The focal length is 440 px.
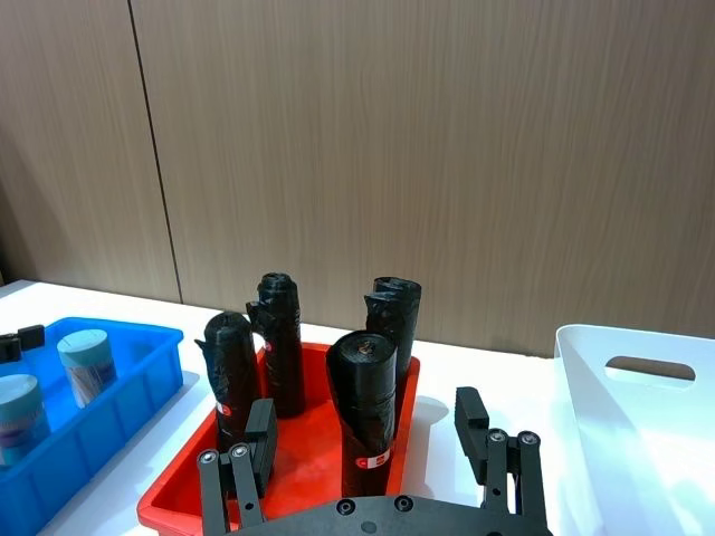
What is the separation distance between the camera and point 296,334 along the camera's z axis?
45.1 centimetres

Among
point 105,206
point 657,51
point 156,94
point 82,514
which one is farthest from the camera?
point 105,206

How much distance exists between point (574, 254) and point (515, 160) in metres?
0.13

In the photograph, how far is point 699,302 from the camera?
0.50 meters

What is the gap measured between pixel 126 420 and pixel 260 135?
1.260ft

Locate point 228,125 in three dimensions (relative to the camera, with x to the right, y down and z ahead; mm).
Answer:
(-176, -199, 609)

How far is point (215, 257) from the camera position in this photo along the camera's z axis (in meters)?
0.69

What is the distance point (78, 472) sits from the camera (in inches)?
15.30

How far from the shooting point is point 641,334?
16.25 inches

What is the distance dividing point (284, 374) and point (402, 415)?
14.0 cm

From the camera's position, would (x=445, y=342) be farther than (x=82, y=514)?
Yes

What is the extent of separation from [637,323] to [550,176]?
0.693 ft

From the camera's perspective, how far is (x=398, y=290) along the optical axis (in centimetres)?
40.8

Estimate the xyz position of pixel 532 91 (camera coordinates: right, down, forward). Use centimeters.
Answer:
(19.2, -19.3, 47.5)

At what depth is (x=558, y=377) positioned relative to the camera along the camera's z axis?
39.2 cm

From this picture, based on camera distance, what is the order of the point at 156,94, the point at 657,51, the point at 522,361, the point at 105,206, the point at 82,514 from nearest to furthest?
the point at 82,514, the point at 657,51, the point at 522,361, the point at 156,94, the point at 105,206

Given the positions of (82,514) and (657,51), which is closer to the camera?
(82,514)

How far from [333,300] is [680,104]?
47.2 cm

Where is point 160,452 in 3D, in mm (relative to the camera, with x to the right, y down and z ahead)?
(-195, 184, 437)

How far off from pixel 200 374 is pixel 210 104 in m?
0.37

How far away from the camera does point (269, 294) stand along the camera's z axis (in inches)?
16.98

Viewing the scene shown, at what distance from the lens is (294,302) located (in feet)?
1.44
